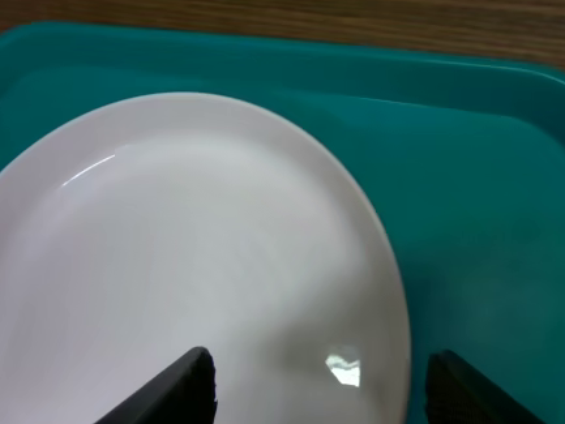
depth at the point at (x=161, y=33): 191 millimeters
nearest pick (the point at (x=122, y=230), the point at (x=350, y=285)): The point at (x=350, y=285)
d(the point at (x=18, y=41), the point at (x=350, y=285)): 199 millimeters
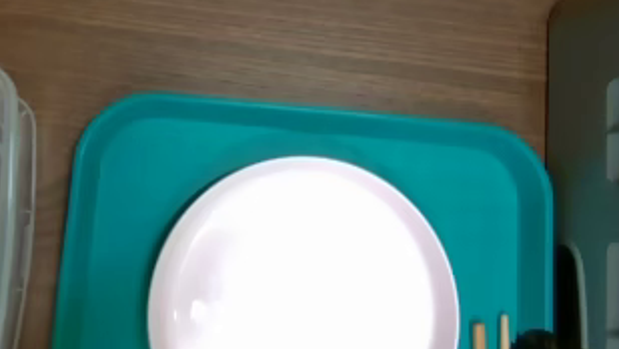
depth at the point at (x=21, y=253): 374 millimeters
d(the point at (x=579, y=123), the point at (x=515, y=77)): 52 millimeters
